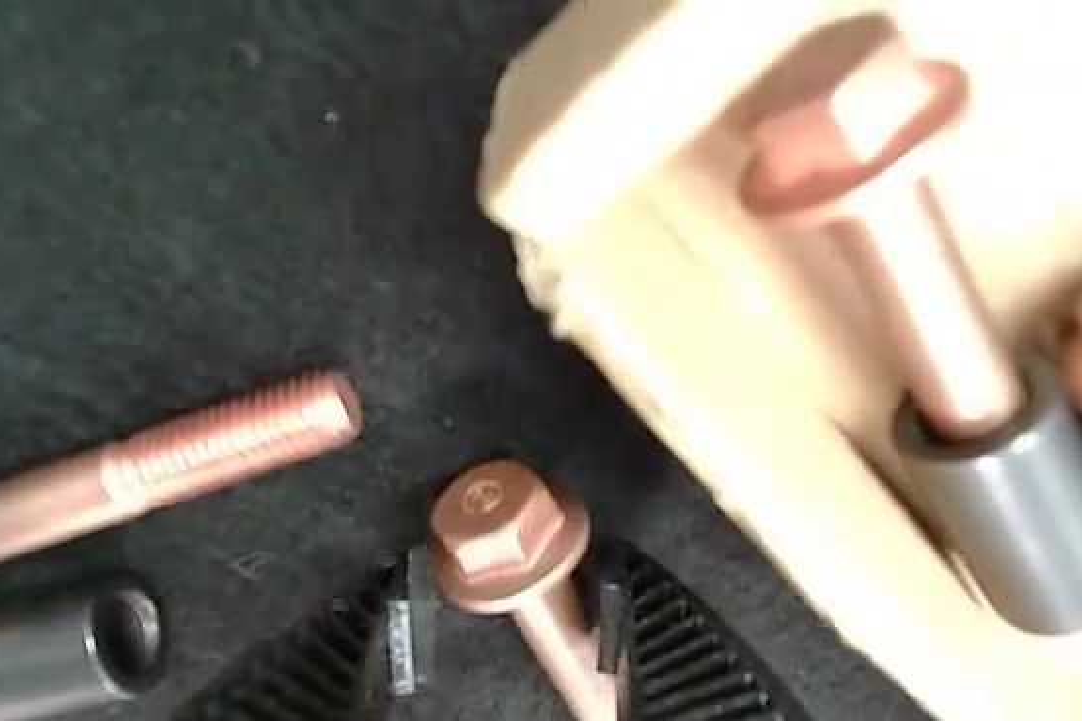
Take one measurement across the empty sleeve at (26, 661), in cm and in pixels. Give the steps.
True size ≈ 1.8 cm
Edge pixels: (15, 605), (39, 718)
Apparent size = √((39 − 15)² + (718 − 605)²) = 116 px
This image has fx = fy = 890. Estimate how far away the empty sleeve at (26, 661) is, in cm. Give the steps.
Depth = focal length × true size ÷ apparent size = 890 × 1.8 ÷ 116 = 13.8 cm
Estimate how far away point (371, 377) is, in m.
0.120
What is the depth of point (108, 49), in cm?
10.4
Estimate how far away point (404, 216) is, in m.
0.110
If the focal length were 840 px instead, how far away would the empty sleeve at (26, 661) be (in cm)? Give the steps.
Depth = focal length × true size ÷ apparent size = 840 × 1.8 ÷ 116 = 13.0 cm
